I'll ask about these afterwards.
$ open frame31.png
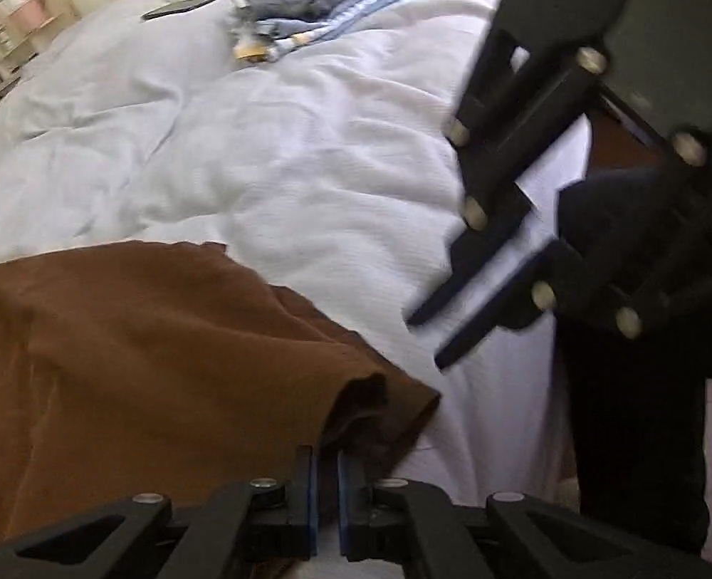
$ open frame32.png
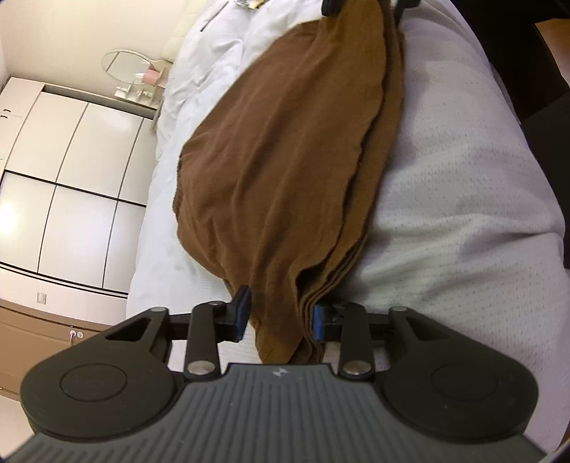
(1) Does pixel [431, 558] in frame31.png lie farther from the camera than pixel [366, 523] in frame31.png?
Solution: No.
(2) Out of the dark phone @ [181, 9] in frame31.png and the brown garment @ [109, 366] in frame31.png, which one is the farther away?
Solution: That would be the dark phone.
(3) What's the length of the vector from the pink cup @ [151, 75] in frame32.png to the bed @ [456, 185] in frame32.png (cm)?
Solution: approx 231.8cm
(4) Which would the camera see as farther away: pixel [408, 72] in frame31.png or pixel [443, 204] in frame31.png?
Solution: Probably pixel [408, 72] in frame31.png.
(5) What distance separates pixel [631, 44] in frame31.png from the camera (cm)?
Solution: 12.1cm from the camera.
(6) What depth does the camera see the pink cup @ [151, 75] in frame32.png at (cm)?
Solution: Maybe 170.9cm.
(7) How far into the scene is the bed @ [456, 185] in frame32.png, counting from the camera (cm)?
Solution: Estimated at 9.1cm.
